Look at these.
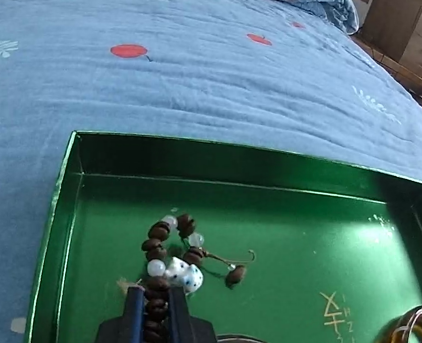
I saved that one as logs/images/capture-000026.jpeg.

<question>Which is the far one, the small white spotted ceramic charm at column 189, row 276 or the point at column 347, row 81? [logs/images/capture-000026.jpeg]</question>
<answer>The point at column 347, row 81</answer>
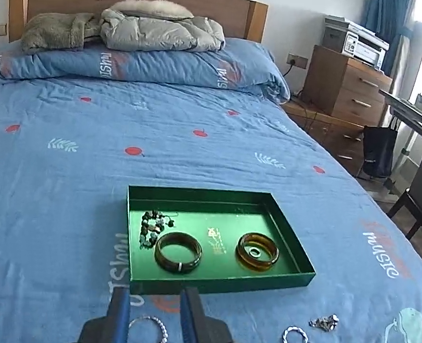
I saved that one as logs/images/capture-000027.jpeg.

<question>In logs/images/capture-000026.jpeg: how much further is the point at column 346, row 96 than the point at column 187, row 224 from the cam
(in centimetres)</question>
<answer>~25.0 centimeters</answer>
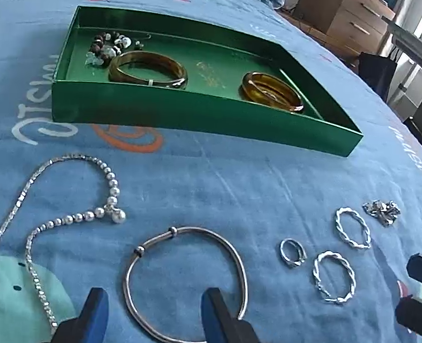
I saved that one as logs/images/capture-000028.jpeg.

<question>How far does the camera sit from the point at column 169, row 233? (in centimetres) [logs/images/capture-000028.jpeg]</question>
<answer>~16.0 centimeters</answer>
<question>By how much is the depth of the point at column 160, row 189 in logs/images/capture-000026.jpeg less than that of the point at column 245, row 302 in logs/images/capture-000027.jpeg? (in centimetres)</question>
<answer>22.9 centimeters</answer>
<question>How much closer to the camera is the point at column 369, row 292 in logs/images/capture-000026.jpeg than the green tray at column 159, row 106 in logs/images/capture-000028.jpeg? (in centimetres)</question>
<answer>4.4 centimeters</answer>
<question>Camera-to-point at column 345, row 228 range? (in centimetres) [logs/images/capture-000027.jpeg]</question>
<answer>~64.3 centimeters</answer>
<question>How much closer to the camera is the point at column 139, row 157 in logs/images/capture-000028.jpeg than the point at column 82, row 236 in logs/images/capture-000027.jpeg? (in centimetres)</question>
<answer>24.0 centimeters</answer>
